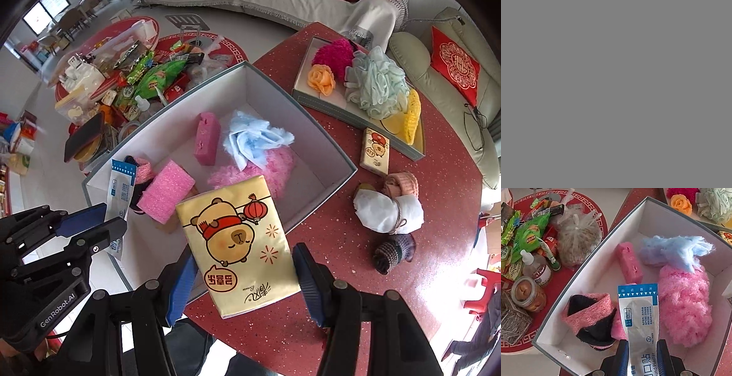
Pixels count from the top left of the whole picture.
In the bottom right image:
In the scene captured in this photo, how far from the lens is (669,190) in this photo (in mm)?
379

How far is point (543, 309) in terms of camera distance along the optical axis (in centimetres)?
46.1

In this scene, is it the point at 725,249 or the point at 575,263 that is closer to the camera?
the point at 725,249

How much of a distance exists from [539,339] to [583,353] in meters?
0.099

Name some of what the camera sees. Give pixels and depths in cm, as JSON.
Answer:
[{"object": "wispy pale-blue tuft", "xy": [675, 249], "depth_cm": 20.2}]

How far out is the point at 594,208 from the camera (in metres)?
0.647

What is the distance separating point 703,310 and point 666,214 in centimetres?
18.0

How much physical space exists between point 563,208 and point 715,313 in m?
0.588

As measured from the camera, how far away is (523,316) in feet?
1.275

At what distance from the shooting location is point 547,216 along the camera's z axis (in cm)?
51.2

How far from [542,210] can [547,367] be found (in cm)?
73.8

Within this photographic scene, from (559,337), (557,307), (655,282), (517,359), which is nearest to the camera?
(557,307)

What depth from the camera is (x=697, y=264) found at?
0.698ft

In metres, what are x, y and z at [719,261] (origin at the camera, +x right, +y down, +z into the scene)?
(0.201, -0.047, 0.264)

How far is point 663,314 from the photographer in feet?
0.784

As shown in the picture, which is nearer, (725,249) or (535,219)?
(725,249)

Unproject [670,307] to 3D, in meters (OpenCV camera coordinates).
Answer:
(0.079, 0.036, 0.221)

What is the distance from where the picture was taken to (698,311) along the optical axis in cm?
19.3
